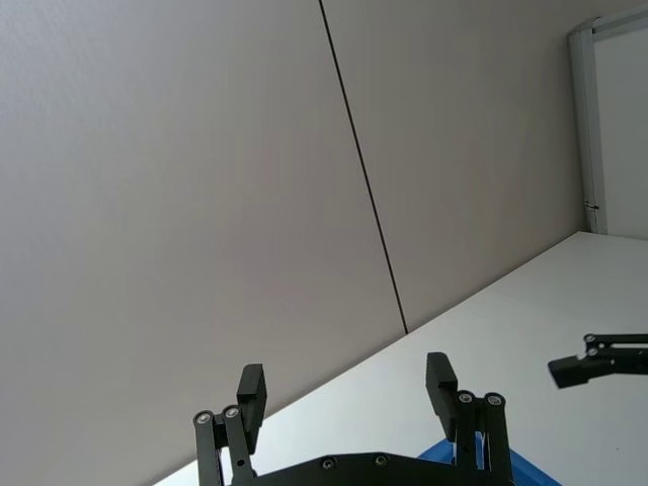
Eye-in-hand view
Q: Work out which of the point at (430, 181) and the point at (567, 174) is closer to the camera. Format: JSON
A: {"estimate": "point at (430, 181)"}
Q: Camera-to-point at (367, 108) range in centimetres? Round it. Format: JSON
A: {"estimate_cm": 53}
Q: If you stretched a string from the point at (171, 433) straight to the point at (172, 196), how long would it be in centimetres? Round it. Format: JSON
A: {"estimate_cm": 28}
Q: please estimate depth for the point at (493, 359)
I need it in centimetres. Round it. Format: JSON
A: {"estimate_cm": 49}
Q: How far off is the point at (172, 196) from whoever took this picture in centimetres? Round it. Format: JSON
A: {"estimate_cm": 44}
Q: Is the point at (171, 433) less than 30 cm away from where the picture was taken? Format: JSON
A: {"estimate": false}
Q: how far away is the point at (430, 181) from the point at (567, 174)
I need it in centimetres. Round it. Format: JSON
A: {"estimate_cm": 31}
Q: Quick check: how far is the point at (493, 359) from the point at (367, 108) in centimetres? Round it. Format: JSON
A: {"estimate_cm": 36}
